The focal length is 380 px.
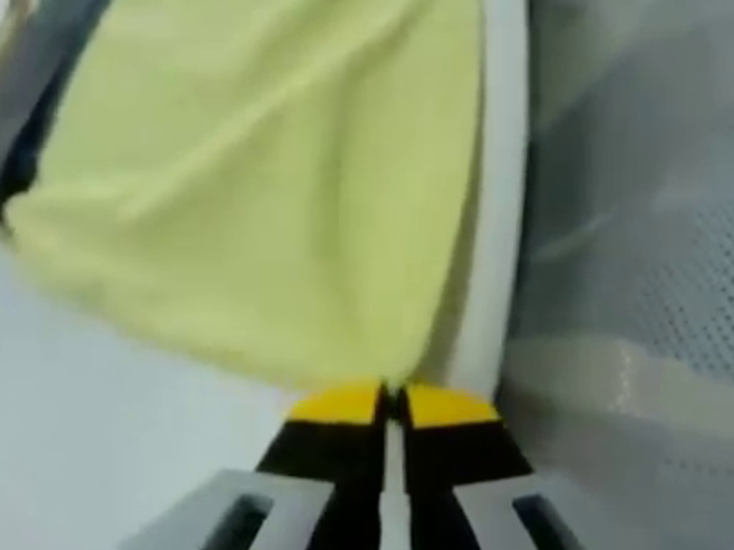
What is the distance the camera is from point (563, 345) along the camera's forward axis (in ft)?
0.467

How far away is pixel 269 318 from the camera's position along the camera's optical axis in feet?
0.469

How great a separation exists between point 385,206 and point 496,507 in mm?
111

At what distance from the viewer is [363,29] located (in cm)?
15.0

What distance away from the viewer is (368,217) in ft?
0.474

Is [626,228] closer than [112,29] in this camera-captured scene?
Yes

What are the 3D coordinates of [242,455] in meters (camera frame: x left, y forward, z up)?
(0.053, 0.145, -0.078)

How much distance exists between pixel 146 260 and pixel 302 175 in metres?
0.075

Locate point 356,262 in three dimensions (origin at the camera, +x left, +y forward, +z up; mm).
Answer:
(4, 142, 5)

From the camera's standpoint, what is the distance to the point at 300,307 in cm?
14.2

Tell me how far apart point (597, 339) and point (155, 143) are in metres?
0.212

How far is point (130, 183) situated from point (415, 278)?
13.4cm

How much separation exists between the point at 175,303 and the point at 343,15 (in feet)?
0.493

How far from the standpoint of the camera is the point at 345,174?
5.81 inches

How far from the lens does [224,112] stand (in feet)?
0.490

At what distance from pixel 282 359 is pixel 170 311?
0.169ft

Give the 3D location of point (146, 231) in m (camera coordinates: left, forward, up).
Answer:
(0.092, 0.141, 0.015)

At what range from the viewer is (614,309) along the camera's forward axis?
0.135m

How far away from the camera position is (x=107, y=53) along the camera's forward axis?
16.1cm

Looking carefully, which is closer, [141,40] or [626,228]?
[626,228]
